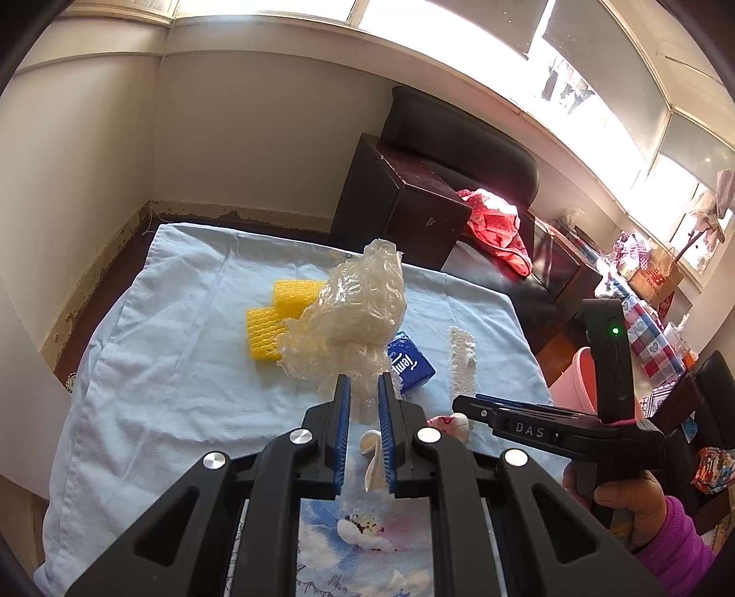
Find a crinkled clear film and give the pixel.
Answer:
(354, 312)

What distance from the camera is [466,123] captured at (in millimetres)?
923

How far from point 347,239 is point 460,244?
1.250ft

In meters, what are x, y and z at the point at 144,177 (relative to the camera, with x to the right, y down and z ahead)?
(-0.986, -0.602, 0.873)

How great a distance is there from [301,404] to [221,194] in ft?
4.107

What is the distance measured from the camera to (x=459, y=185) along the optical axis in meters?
0.994

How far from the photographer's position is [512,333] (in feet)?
1.216

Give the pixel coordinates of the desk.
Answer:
(151, 368)

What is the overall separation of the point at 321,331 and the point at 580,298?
111.5 cm

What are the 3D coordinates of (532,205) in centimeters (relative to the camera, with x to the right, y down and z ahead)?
(103.2, -66.1, 144.2)

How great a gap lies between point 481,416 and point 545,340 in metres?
1.019

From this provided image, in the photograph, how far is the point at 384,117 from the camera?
3.235 ft

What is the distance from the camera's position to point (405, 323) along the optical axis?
32.5 centimetres

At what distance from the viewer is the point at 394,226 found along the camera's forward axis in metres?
0.597

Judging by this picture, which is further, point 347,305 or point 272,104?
point 272,104

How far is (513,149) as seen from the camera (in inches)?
39.82

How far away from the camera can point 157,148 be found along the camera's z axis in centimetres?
83.3

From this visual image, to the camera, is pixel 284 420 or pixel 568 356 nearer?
pixel 284 420

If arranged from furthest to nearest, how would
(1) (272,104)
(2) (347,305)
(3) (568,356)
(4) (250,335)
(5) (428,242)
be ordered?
1. (3) (568,356)
2. (1) (272,104)
3. (5) (428,242)
4. (4) (250,335)
5. (2) (347,305)
